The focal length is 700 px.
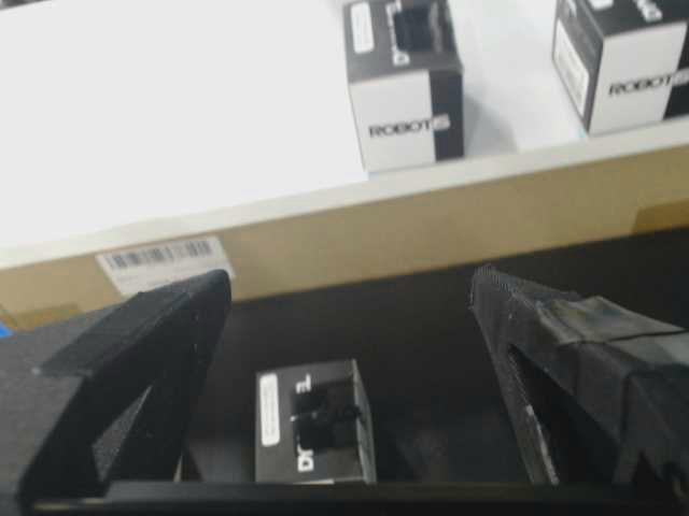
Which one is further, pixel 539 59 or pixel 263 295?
pixel 263 295

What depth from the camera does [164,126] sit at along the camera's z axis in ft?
1.234

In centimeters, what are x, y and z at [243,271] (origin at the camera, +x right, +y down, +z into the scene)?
(-5.8, 0.2, 41.2)

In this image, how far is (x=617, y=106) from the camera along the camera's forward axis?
312 mm

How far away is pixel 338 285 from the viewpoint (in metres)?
0.431

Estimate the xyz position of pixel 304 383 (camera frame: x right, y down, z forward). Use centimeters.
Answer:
(-1.8, 5.5, 33.2)

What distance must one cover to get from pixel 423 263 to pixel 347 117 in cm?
10.9

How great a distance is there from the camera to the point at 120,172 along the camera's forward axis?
360mm

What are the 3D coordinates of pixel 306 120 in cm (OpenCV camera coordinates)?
(-1.9, -7.6, 36.1)

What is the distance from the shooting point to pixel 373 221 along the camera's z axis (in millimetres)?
387

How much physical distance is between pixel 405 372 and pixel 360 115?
5.90 inches

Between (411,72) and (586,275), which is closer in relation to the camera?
(411,72)

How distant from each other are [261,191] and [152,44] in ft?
0.486

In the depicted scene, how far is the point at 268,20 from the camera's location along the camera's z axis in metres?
0.415

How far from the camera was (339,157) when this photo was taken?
0.343m

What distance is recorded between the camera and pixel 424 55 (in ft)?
0.959

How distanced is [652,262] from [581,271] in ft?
0.134

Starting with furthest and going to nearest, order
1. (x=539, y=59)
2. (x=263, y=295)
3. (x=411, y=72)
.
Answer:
(x=263, y=295) → (x=539, y=59) → (x=411, y=72)

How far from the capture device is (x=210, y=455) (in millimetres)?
376

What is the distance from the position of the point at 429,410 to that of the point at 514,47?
7.70 inches

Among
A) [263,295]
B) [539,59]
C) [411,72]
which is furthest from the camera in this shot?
[263,295]
